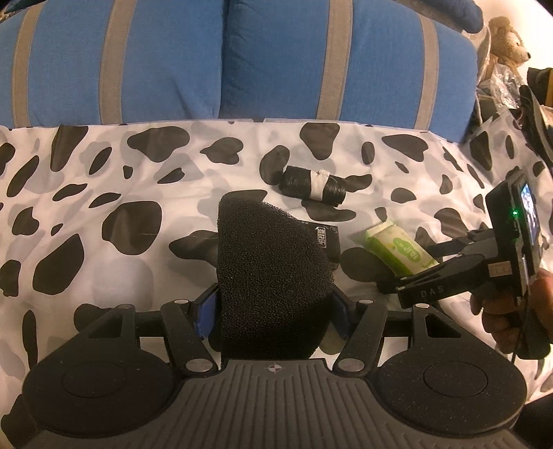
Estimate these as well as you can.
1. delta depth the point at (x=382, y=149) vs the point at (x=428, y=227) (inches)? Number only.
3.6
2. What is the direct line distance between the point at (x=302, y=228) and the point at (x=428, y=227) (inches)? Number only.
10.9
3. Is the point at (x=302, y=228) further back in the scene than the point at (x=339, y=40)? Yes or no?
no
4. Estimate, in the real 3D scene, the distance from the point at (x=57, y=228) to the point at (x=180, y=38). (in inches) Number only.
13.7
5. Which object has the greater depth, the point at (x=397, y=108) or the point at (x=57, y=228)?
point at (x=397, y=108)
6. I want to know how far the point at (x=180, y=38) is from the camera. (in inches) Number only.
12.5
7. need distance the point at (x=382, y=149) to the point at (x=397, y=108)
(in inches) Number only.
4.2
